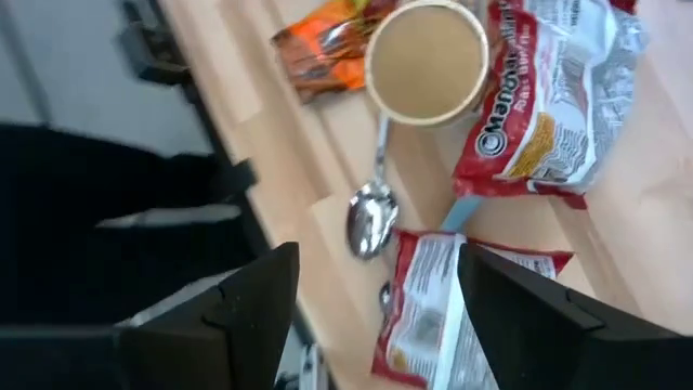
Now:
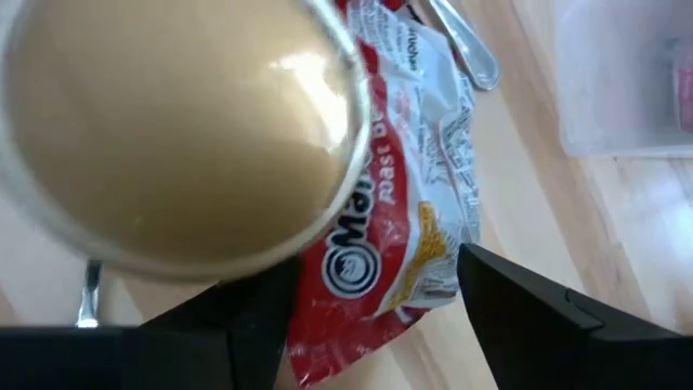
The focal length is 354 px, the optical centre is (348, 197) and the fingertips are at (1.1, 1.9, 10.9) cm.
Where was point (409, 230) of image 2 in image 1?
[528, 126]
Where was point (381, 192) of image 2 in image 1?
[516, 105]
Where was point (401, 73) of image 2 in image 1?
[552, 31]
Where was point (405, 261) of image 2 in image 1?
[522, 143]
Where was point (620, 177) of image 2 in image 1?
out of view
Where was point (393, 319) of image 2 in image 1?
[523, 185]
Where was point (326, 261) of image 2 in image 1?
[478, 138]
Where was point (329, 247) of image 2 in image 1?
[482, 131]
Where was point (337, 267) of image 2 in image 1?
[483, 141]
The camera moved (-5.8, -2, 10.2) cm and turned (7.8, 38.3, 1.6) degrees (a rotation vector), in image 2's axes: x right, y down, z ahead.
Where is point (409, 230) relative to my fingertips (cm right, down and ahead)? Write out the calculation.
In image 1: (528, 126)
Lens distortion: small
Without the rotation = (528, 126) rotated by (-7.8, -38.3, -1.6) degrees = (275, 180)
Disparity in x = 275 − 409 = -134 px
Pixels from centre = 275 − 348 = -73 px
Depth = (focal length × move right − pixels from centre × move ahead) ÷ disparity = (354 × (-5.8) − (-73) × 10.2) ÷ (-134) = (-2053.2 − (-744.6)) ÷ (-134) = -1308.6 ÷ (-134) = 9.8 cm
Right of the camera = (x − centre x) × depth ÷ focal length = (409 − 348) × 9.8 ÷ 354 = 1.7 cm
Down from the camera = (y − centre y) × depth ÷ focal length = (230 − 197) × 9.8 ÷ 354 = 0.9 cm
From the fingertips = (right, down, depth) − fingertips = (1.7, 0.9, 9.8) − (1.1, 1.9, 10.9) = (0.6, -1.0, -1.1) cm
Between the fingers? maybe
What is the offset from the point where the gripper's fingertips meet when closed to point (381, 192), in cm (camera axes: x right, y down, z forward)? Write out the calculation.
In image 1: (516, 105)
Lens distortion: small
Without the rotation = (516, 105) rotated by (-7.8, -38.3, -1.6) degrees = (264, 160)
Disparity in x = 264 − 381 = -117 px
Pixels from centre = 264 − 348 = -84 px
Depth = (focal length × move right − pixels from centre × move ahead) ÷ disparity = (354 × (-5.8) − (-84) × 10.2) ÷ (-117) = (-2053.2 − (-856.8)) ÷ (-117) = -1196.4 ÷ (-117) = 10.2 cm
Right of the camera = (x − centre x) × depth ÷ focal length = (381 − 348) × 10.2 ÷ 354 = 1.0 cm
Down from the camera = (y − centre y) × depth ÷ focal length = (192 − 197) × 10.2 ÷ 354 = -0.1 cm
From the fingertips = (right, down, depth) − fingertips = (1.0, -0.1, 10.2) − (1.1, 1.9, 10.9) = (-0.1, -2.0, -0.7) cm
Between the fingers? no
